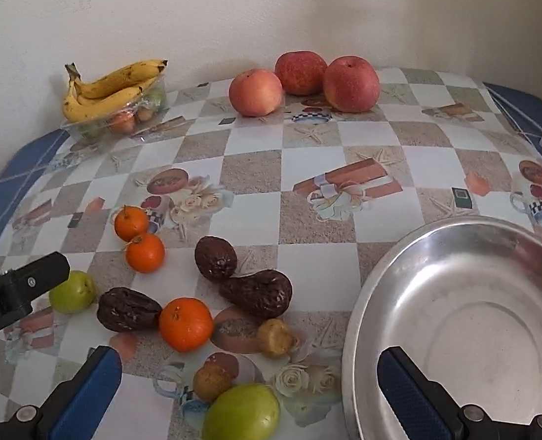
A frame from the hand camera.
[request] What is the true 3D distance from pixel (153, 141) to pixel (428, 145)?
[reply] Around 360 mm.
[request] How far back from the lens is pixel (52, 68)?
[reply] It's about 473 mm away.
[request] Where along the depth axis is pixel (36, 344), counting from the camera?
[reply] About 221 mm.
